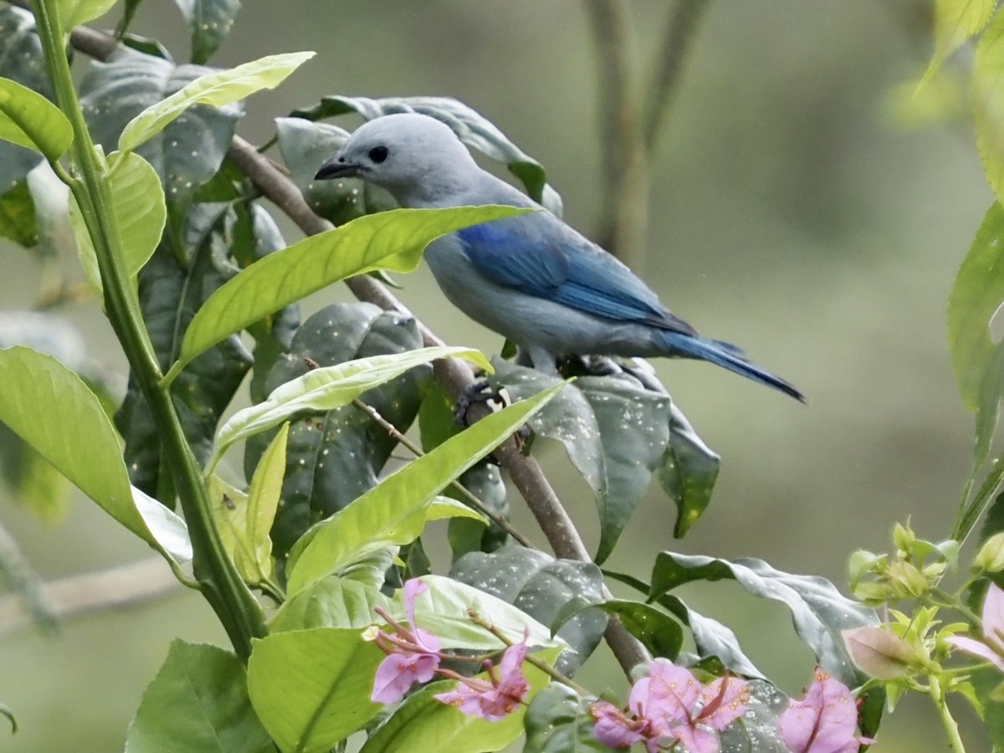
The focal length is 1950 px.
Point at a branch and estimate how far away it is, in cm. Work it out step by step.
Location: (445, 366)
Edge pixels: (18, 0), (646, 658)
Apparent size = √((646 - 18)² + (658 - 0)²) = 910 px
Physical size ≈ 25.2 cm
Depth = focal length · physical size / apparent size = 1950 · 25.2 / 910 = 54.0 cm
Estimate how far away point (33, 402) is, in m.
0.391
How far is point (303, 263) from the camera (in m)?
0.400
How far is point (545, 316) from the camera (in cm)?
76.0
